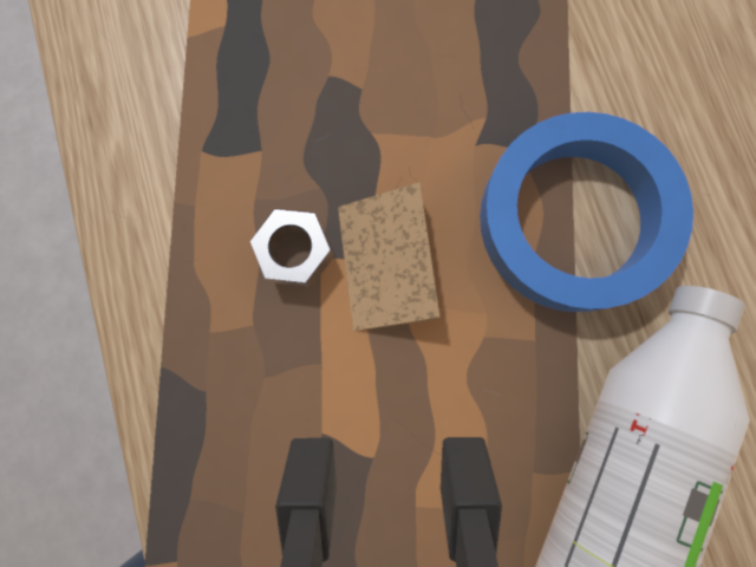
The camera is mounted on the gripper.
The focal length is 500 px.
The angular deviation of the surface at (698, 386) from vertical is 60 deg.
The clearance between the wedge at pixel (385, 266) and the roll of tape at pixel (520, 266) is 1.3 inches.
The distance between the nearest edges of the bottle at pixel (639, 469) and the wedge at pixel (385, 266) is 3.5 inches.
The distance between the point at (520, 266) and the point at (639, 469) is 4.3 inches.
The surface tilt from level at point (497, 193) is 0 deg.
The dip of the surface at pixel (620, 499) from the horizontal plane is 38 deg.
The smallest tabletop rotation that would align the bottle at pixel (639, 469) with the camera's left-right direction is 67 deg.
